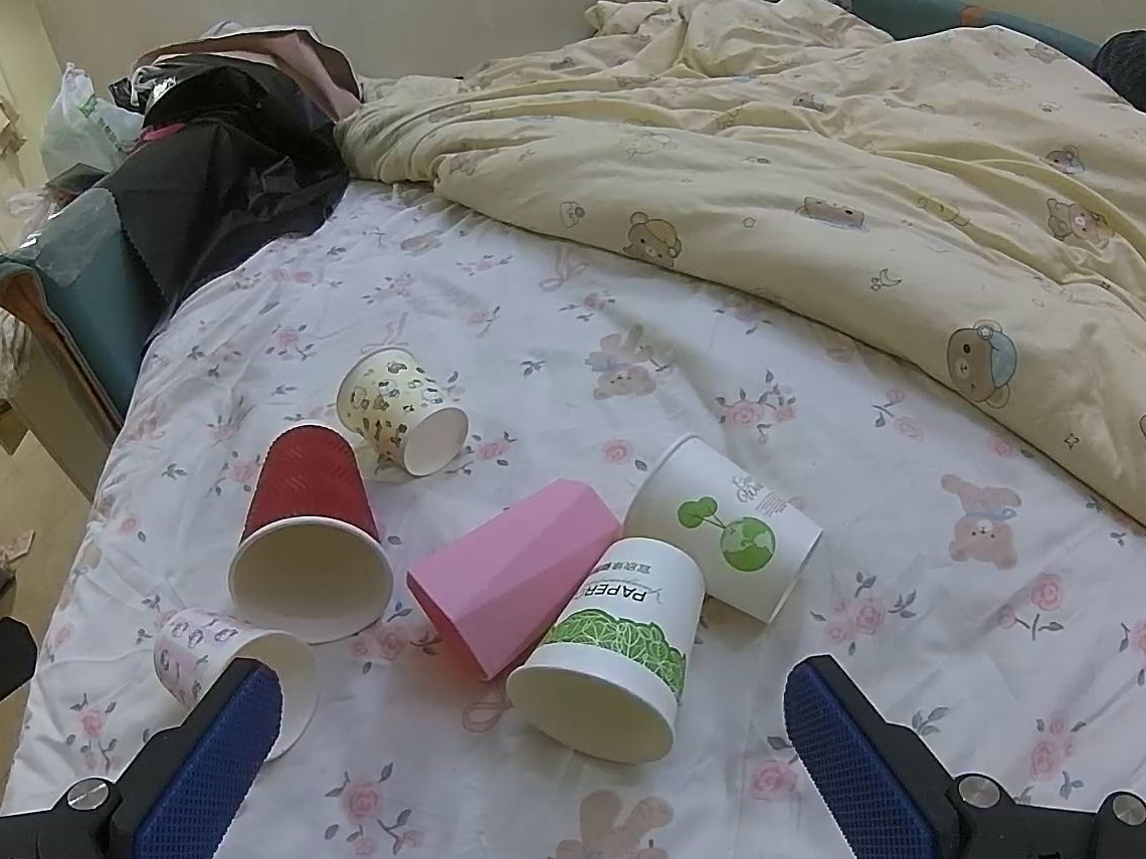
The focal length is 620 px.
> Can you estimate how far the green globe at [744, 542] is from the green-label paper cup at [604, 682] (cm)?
A string stretched from the green-label paper cup at [604, 682] to the green globe at [744, 542] would measure 9.5 cm.
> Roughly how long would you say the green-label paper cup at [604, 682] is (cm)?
At its longest, the green-label paper cup at [604, 682] measures roughly 9.6 cm.
